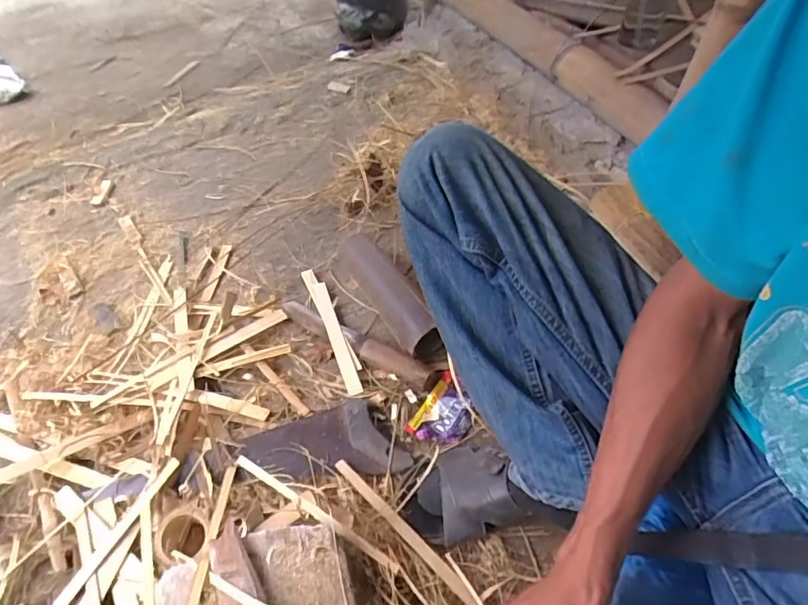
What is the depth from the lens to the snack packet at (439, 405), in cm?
71.0
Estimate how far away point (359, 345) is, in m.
0.764
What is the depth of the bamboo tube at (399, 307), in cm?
81.8
